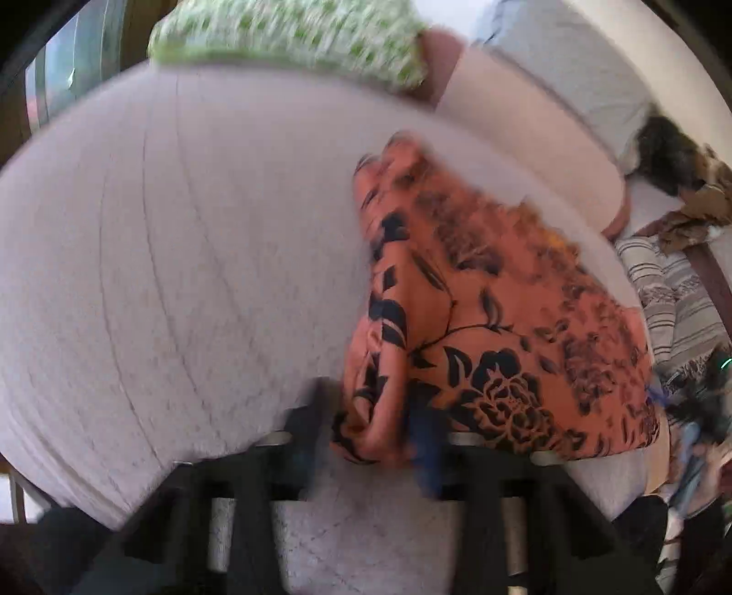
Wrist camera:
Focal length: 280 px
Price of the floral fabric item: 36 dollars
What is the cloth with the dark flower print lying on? It is lying on a wide, pale, bed-like surface.
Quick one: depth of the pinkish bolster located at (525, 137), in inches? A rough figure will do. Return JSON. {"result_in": 19}
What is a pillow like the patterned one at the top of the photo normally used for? It is normally used to support the head while resting or sleeping.
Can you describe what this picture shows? A blurry wide-angle view shows an orange cloth with a dark floral pattern on a pale padded surface, with cushions at the far edge and dark gripper jaws in the foreground.
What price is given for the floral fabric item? 36 dollars
